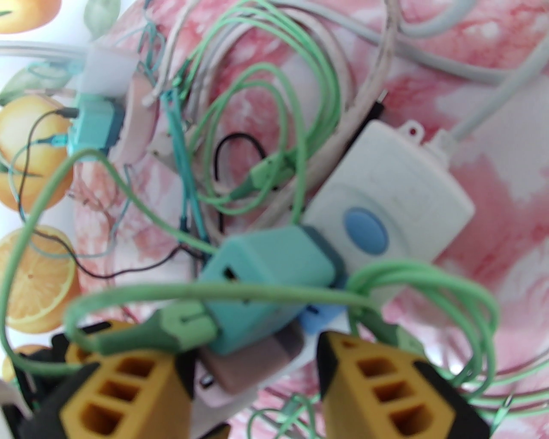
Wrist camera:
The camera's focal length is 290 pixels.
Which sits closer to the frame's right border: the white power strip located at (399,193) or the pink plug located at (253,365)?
the white power strip
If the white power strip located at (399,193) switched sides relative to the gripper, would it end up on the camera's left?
yes
